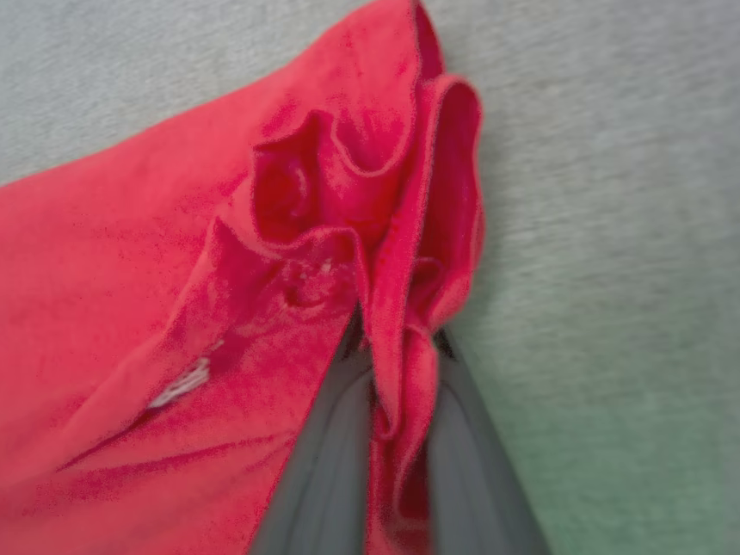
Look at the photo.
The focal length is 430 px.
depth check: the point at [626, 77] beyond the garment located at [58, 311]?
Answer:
no
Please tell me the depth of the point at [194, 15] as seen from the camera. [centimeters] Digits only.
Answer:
14.1
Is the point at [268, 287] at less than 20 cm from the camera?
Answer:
yes
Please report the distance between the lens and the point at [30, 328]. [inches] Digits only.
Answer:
5.5
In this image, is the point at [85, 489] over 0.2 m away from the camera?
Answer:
no
